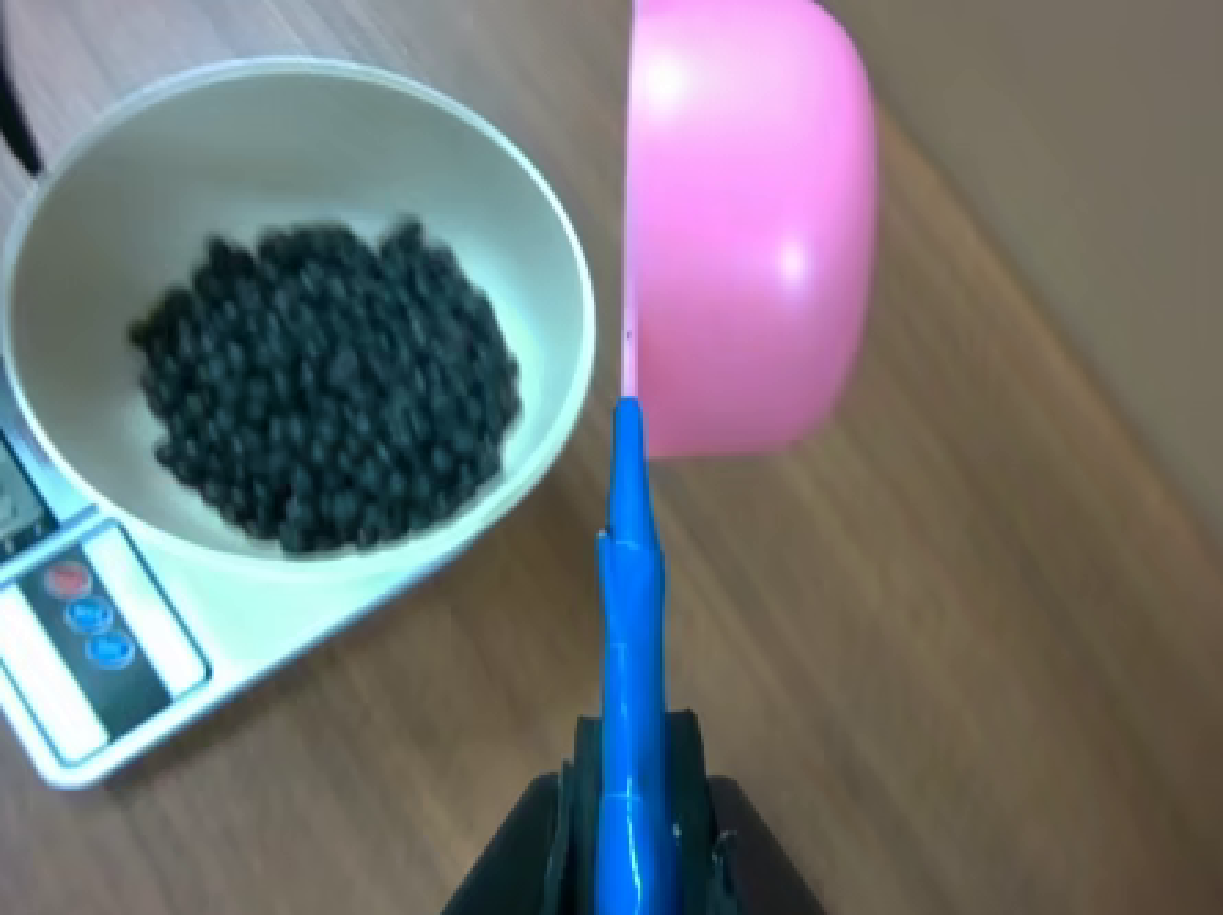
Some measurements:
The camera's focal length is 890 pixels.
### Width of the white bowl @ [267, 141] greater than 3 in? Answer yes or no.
yes

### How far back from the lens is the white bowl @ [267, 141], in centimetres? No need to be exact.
Somewhere near 30 cm.

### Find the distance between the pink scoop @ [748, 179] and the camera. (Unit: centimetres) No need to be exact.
Looks like 13 cm.

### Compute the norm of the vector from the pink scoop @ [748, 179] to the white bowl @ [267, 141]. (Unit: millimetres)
About 234 mm.

